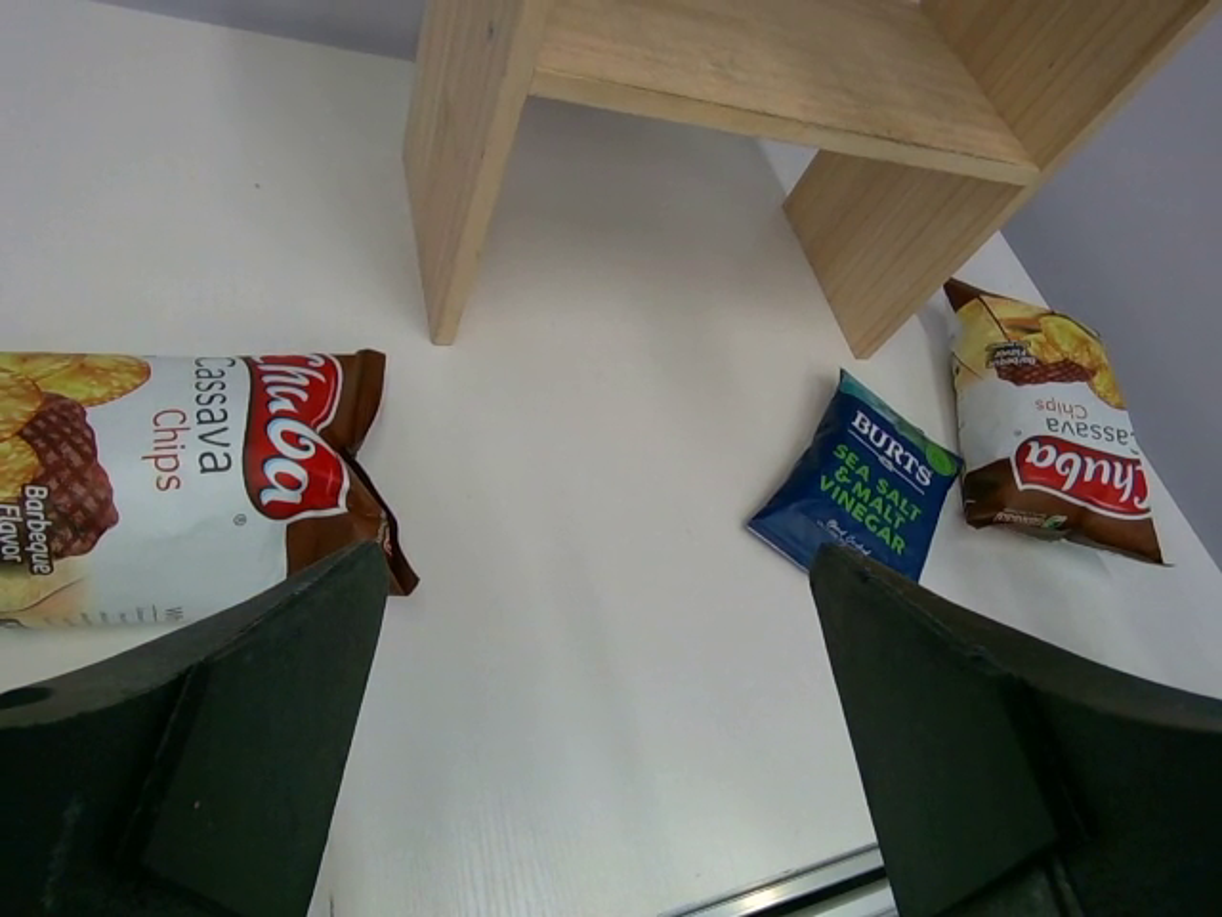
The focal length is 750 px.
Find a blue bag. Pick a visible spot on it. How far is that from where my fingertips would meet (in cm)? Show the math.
Where the fingertips would meet: at (604, 562), depth ≈ 14.9 cm
Blue bag: at (867, 488), depth ≈ 55.5 cm
Forward = object depth − fingertip depth = 55.5 − 14.9 = 40.6 cm
Right of the fingertips ≈ 19.1 cm
Down from the fingertips ≈ -0.3 cm
Total distance = √(forward² + right² + down²) = √(40.6² + 19.1² + (-0.3)²) = 44.9 cm
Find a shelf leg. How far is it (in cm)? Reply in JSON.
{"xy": [478, 52], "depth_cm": 39.9}
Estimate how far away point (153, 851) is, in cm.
7.3
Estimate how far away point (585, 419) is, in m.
0.53
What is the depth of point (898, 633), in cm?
10.8
